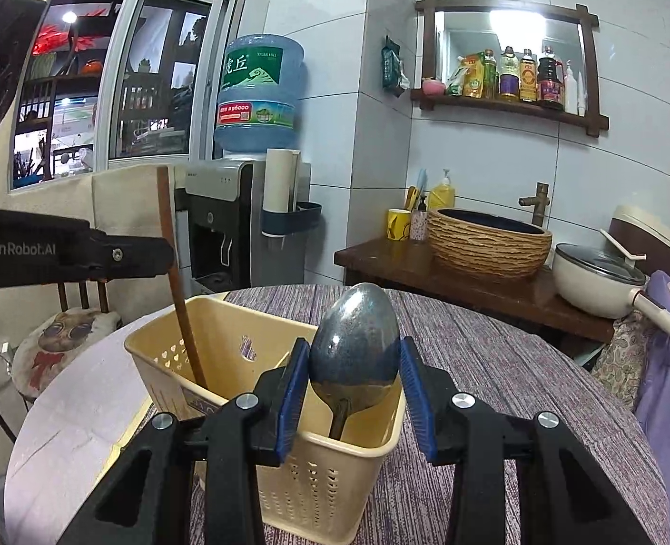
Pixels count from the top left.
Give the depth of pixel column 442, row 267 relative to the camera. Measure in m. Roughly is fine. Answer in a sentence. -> In this image, the depth of pixel column 442, row 267 is roughly 0.76 meters.
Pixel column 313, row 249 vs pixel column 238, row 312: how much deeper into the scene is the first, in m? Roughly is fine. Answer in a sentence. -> The extra depth of pixel column 313, row 249 over pixel column 238, row 312 is 0.80 meters.
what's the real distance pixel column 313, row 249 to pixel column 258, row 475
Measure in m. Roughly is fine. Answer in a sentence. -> Going straight from pixel column 313, row 249 to pixel column 258, row 475 covers 0.88 meters.
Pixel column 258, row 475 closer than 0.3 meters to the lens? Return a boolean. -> True
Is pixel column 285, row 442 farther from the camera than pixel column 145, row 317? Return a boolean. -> False
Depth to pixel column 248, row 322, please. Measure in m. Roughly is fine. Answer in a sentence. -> The range from the camera to pixel column 248, row 322 is 0.18 meters.
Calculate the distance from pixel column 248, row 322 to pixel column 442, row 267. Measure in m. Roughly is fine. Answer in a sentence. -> In the real scene, pixel column 248, row 322 and pixel column 442, row 267 are separated by 0.69 meters, point to point.
